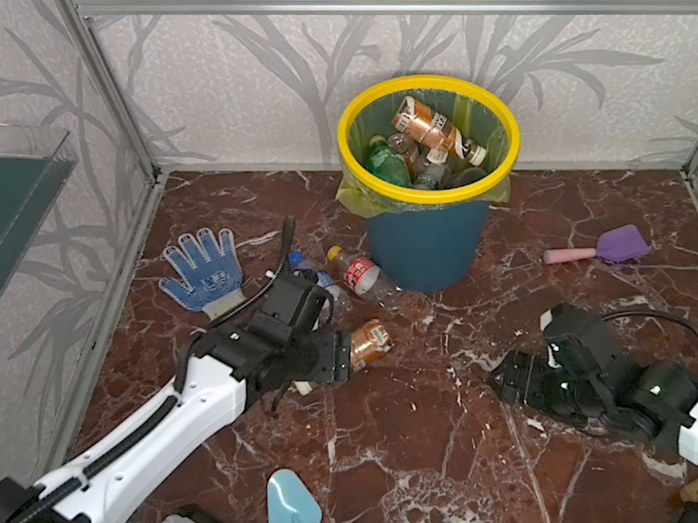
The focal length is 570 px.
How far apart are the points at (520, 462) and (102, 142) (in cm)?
95.4
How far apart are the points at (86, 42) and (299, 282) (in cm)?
68.0
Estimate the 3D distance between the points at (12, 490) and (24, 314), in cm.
54.3
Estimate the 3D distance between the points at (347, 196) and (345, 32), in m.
0.338
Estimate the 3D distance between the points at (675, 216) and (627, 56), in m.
0.337
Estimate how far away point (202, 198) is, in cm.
119.7
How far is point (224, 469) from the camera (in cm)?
84.3
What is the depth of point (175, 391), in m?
0.510
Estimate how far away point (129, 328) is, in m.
0.995
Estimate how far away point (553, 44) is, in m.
1.068
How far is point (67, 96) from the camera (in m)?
0.991
